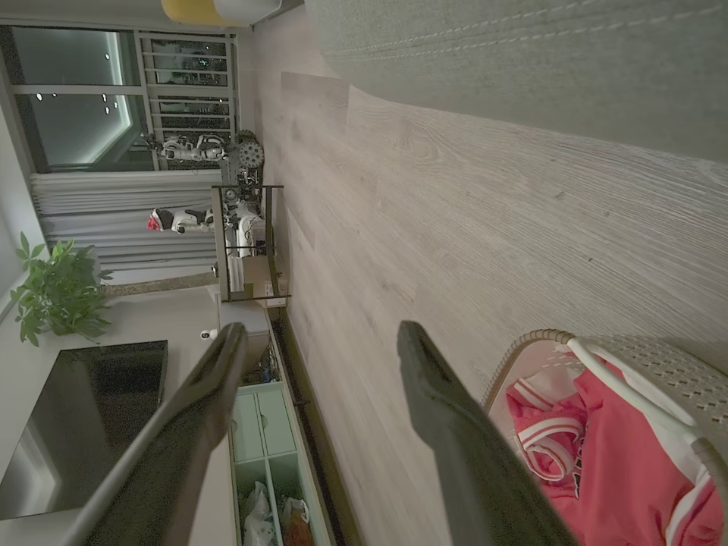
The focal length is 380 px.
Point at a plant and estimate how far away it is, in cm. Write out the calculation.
Position in the image: (57, 292)
Opposite edges: (12, 290), (100, 284)
Span in the image = √((100 − 12)² + (290 − 284)²) = 88 px
True span ≈ 79.2 cm
Distance from the camera = focal length × true span / span in the image = 380 × 79.2 / 88 = 342.0 cm
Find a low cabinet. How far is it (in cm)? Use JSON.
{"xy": [263, 424], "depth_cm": 190.4}
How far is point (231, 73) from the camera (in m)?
3.617
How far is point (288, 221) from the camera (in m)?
2.494
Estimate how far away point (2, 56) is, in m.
3.257
